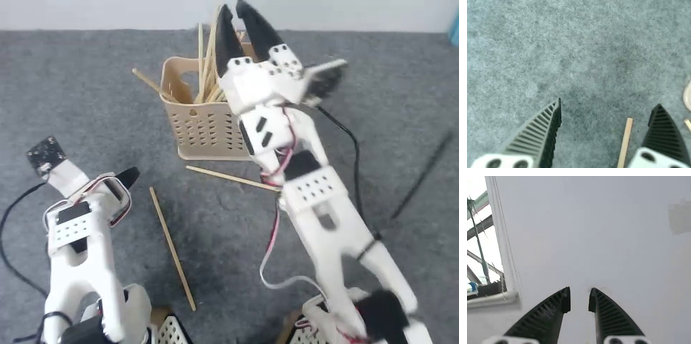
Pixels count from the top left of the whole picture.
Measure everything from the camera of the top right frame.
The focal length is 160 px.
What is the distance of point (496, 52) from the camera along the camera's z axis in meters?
0.14

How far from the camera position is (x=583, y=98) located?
0.15 metres

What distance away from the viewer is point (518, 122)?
0.476ft

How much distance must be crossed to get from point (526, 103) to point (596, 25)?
3.97 inches

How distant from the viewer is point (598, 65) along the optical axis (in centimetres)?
15.6

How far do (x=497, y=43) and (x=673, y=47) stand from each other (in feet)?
0.57

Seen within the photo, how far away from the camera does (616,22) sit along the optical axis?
159 mm

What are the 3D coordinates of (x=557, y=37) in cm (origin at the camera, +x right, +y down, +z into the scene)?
(-2.0, -4.5, 15.0)

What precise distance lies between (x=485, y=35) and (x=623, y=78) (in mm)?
136

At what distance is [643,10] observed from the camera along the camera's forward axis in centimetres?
16.4

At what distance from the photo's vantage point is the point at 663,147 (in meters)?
0.08

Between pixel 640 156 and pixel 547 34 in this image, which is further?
pixel 547 34

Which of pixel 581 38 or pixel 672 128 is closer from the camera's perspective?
pixel 672 128

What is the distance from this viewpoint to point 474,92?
0.14 m

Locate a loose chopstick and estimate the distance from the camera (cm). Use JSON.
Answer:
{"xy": [624, 142], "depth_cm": 15.6}

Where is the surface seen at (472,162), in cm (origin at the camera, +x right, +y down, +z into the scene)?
(-9.5, 6.9, 14.0)

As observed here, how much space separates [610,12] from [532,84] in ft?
0.34
